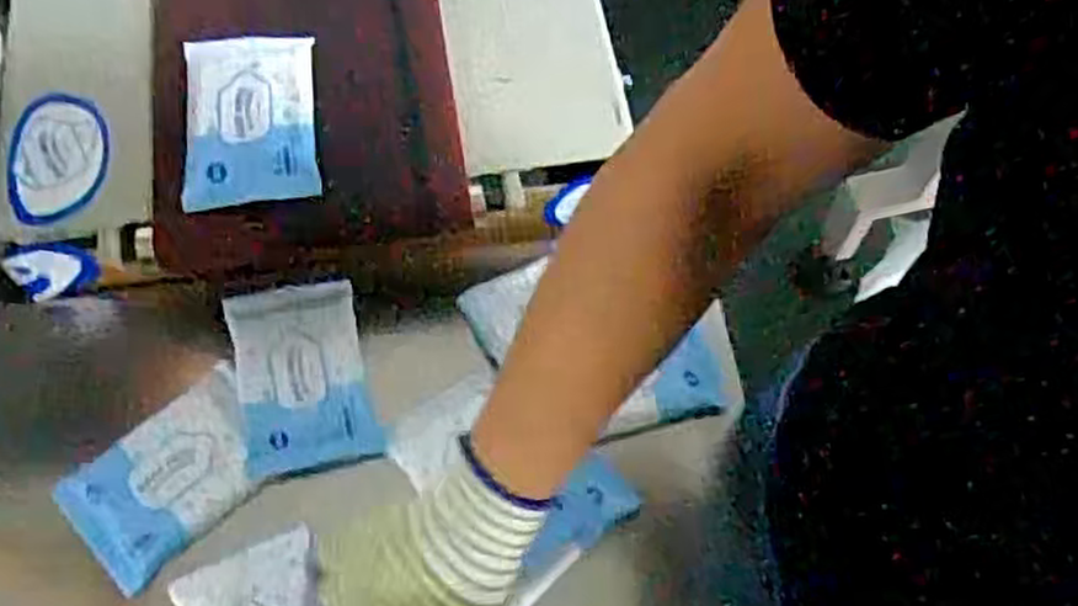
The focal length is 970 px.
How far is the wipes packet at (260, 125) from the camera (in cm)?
64.3
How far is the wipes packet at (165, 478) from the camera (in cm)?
61.5
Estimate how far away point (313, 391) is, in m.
0.64
